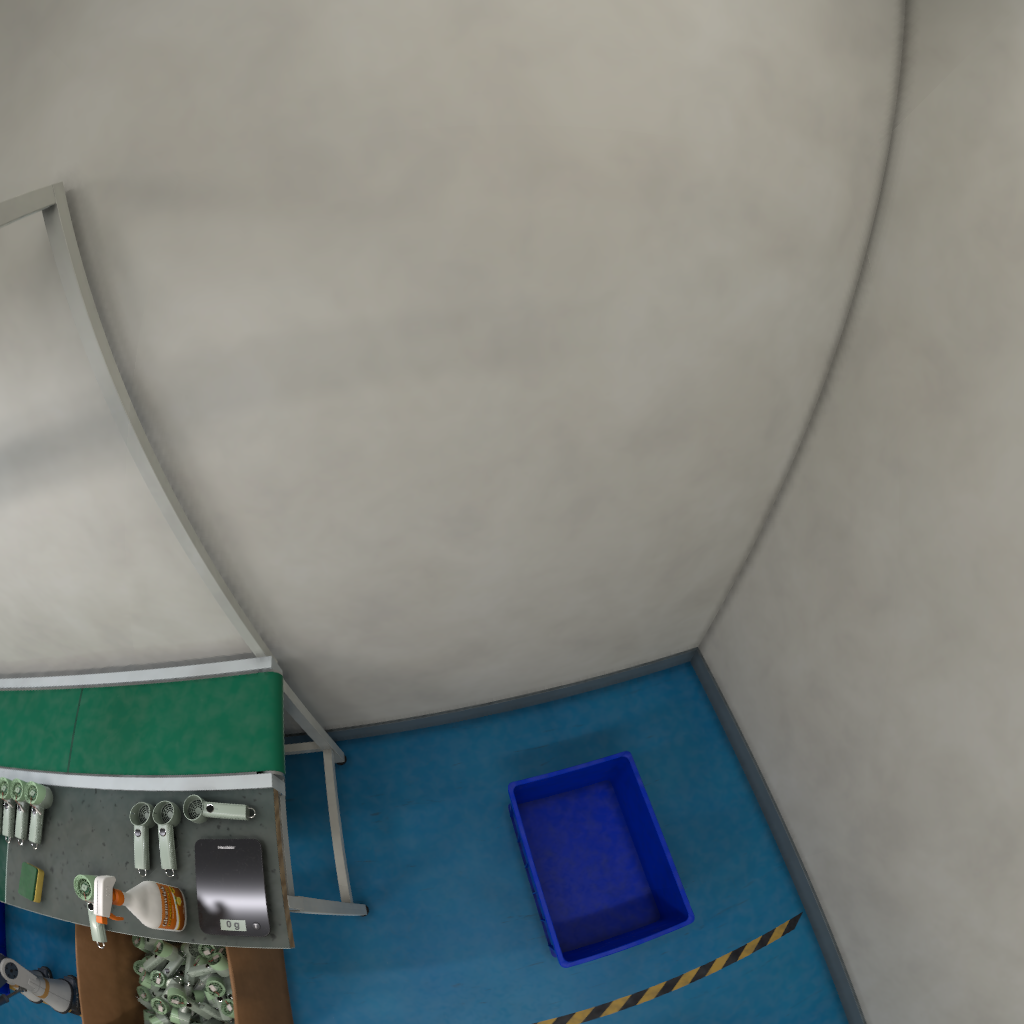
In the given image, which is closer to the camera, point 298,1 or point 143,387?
point 298,1

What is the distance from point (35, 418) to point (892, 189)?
1.752 metres

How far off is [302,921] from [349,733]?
749 millimetres

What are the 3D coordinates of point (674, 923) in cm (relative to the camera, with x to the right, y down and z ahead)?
(46.7, 118.2, 101.4)

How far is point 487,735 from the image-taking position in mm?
1721

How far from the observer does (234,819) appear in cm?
80.8

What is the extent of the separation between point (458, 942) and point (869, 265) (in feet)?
7.188

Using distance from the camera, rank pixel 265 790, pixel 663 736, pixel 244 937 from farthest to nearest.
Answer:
pixel 663 736, pixel 265 790, pixel 244 937

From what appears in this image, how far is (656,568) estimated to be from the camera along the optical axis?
138.2 centimetres

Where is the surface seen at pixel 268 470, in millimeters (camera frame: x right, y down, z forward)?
(-452, -77, 837)

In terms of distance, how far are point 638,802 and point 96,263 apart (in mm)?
1842

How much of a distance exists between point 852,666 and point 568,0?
5.025 feet

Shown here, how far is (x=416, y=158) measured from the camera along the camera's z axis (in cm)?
55.1

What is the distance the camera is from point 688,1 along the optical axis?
16.53 inches

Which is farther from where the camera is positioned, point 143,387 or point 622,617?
point 622,617

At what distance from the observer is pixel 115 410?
597mm

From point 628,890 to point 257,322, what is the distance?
185.4 cm

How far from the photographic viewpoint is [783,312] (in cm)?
87.0

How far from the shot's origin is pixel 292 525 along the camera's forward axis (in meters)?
0.940

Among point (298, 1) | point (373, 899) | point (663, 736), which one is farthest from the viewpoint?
point (663, 736)

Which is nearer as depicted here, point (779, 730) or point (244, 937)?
point (244, 937)

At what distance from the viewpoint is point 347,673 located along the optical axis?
1.366 meters

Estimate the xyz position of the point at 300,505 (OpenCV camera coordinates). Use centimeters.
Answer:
(-41.7, -1.3, 91.2)
